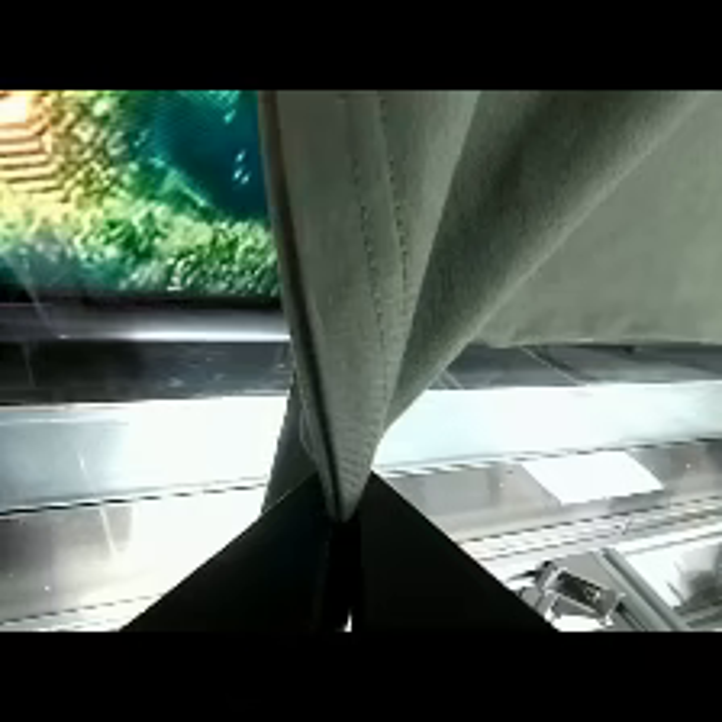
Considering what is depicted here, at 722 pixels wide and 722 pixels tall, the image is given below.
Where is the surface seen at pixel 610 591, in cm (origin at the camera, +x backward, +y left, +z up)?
(-38.4, -13.6, -10.8)

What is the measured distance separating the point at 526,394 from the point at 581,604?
0.132m

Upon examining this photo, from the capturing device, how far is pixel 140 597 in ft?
0.939

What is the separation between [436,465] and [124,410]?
0.141 m

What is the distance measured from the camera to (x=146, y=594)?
0.941 ft

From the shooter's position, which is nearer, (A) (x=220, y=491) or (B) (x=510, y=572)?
(A) (x=220, y=491)

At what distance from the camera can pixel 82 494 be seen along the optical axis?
0.246 m

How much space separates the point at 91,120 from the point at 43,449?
9.8 cm

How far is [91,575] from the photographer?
10.59 inches

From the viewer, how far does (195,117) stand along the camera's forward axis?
19.7 centimetres

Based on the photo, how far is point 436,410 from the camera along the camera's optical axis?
304 mm

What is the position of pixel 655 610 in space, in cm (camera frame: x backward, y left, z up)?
(-37.6, -15.5, -11.5)

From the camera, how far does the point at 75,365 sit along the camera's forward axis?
0.224 metres

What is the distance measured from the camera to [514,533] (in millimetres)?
379

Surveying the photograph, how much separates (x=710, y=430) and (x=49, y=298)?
343 mm

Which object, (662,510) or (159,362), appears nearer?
(159,362)

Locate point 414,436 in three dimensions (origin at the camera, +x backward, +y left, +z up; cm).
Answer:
(-30.7, -3.1, -2.5)

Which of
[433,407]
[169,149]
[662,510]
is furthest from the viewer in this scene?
[662,510]

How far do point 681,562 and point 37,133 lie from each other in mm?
421

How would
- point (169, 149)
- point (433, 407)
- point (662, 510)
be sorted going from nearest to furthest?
point (169, 149)
point (433, 407)
point (662, 510)

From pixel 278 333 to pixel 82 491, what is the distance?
0.080 m

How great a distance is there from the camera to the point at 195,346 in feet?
0.787

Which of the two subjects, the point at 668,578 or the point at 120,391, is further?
the point at 668,578
